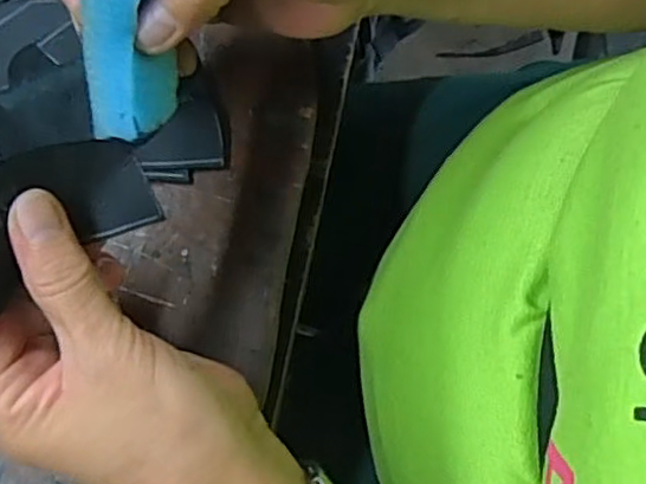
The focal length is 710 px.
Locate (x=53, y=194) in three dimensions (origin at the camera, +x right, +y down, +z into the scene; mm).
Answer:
(-86, -15, 219)

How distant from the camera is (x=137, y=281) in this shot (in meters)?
0.29

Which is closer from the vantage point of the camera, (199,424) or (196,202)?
(199,424)

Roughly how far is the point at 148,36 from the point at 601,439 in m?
0.18

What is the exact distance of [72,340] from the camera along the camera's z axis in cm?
21.8

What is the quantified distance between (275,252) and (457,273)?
0.258 feet

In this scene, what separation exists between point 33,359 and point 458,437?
0.17 m

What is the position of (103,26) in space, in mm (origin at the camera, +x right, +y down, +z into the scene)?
(-69, -67, 216)

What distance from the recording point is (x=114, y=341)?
0.22 meters

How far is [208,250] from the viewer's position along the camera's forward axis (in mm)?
301

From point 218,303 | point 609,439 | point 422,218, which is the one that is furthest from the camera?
point 422,218

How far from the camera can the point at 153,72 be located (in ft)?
0.75

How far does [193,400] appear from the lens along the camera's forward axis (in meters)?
0.22

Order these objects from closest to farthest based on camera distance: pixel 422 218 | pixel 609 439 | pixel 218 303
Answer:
pixel 609 439 → pixel 218 303 → pixel 422 218

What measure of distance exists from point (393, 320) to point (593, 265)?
12.9cm

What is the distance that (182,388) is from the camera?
0.22 metres

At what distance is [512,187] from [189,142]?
0.456 feet

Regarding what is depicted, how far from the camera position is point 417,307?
0.33 m

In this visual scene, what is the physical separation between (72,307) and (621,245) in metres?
0.17

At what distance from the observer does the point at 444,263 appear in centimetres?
32.6

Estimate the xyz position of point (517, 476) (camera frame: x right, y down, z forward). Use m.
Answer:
(0.074, 0.090, 0.287)

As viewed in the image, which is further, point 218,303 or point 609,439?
point 218,303
